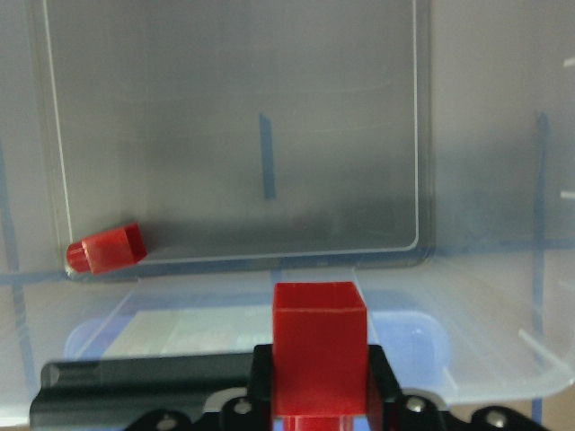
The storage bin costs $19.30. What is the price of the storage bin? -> $19.30
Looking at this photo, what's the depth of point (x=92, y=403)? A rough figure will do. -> About 205 mm from the camera.
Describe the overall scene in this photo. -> A dark gripper at the bottom of the view holds a red block over a clear plastic bin. Another red piece lies near the left corner of the bin's floor. Strips of blue tape can be seen on or through the plastic.
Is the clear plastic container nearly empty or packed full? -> Nearly empty
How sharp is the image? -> The image is somewhat soft and grainy, with little fine detail.
